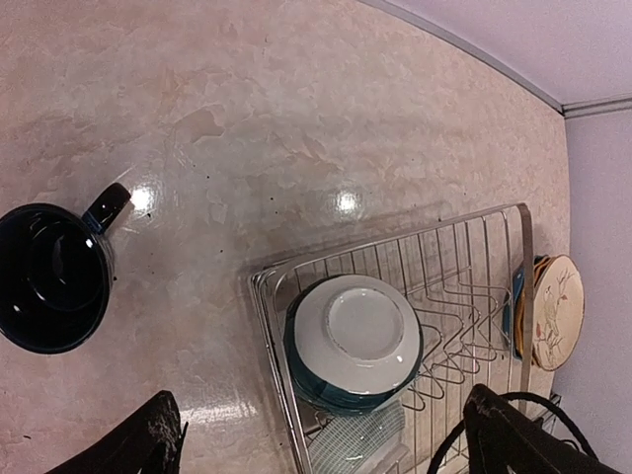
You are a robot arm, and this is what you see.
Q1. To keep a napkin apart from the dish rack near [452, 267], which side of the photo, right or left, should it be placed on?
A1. left

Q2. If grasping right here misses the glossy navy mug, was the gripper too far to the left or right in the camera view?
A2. right

